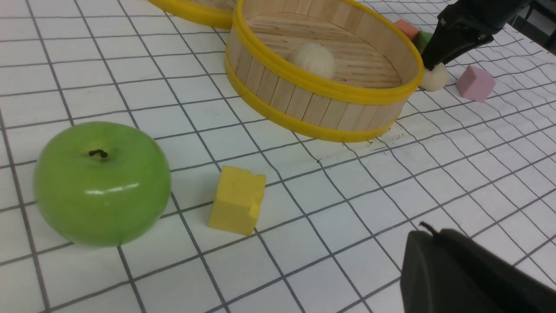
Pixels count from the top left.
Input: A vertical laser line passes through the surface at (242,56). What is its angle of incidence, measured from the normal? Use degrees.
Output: Approximately 87°.
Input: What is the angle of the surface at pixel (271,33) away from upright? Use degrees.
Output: Approximately 87°.
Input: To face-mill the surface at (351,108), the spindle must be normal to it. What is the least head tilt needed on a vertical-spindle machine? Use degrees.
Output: Approximately 87°.
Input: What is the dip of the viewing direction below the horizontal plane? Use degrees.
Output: Approximately 43°.
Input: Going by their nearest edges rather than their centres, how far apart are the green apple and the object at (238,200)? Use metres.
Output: Approximately 0.03 meters.
